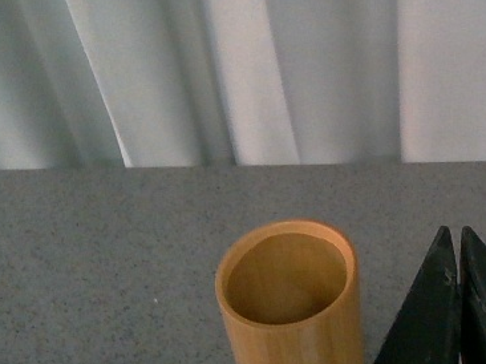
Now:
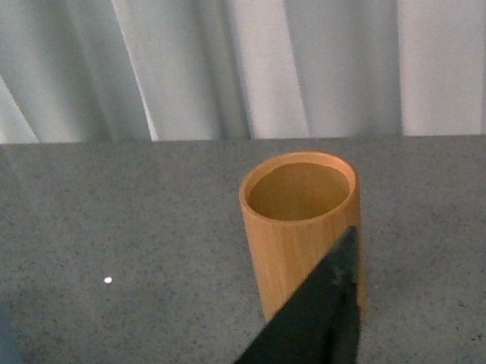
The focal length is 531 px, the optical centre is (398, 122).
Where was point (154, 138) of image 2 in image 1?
[128, 165]
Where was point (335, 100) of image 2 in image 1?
[327, 124]
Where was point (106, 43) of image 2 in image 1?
[71, 59]
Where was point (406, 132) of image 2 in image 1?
[407, 158]
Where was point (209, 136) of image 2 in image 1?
[188, 162]
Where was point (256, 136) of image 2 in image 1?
[241, 162]
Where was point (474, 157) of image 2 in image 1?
[481, 190]
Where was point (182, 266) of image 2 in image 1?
[155, 330]
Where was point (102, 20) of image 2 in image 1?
[66, 34]
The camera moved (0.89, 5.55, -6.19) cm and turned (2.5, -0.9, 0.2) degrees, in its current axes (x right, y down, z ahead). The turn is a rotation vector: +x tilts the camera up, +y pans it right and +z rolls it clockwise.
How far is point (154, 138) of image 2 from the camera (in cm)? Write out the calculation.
In image 1: (128, 165)
Lens distortion: small
Corrected for the turn = (128, 165) rotated by (-2.5, 0.9, -0.2) degrees = (137, 189)
Parallax in y = 189 - 138 = 51 px
Pixels from centre = 189 - 122 = 67 px
Depth = (focal length * move down - pixels from centre * move ahead) / parallax = (531 * 5.55 - 67 * (-6.19)) / 51 = (2947.05 - (-414.73)) / 51 = 3361.78 / 51 = 65.9 cm
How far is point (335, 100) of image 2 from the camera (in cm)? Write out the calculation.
In image 1: (327, 124)
Lens distortion: small
Corrected for the turn = (327, 124) rotated by (-2.5, 0.9, -0.2) degrees = (335, 147)
Parallax in y = 147 - 100 = 47 px
Pixels from centre = 147 - 122 = 25 px
Depth = (focal length * move down - pixels from centre * move ahead) / parallax = (531 * 5.55 - 25 * (-6.19)) / 47 = (2947.05 - (-154.75)) / 47 = 3101.8 / 47 = 66.0 cm
